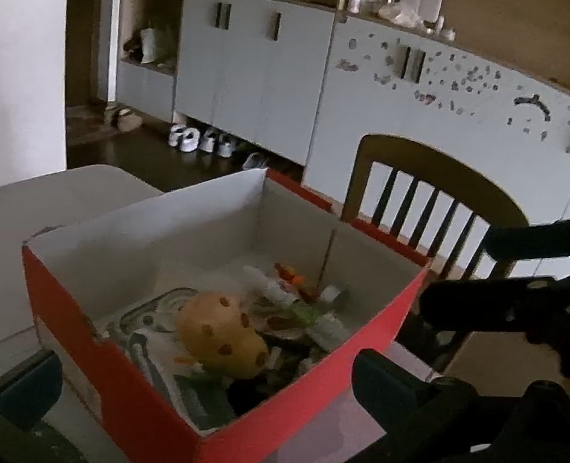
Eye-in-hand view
Input: The surface at (x=180, y=103) is less than 5 feet from camera, true? (Y/N)
Output: N
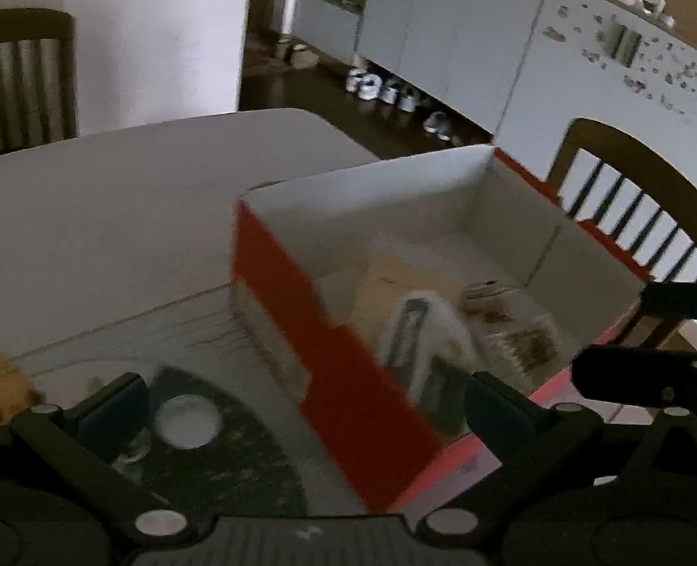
Input: The surface at (x=381, y=281) is less than 0.83 feet from camera, true? (Y/N)
Output: N
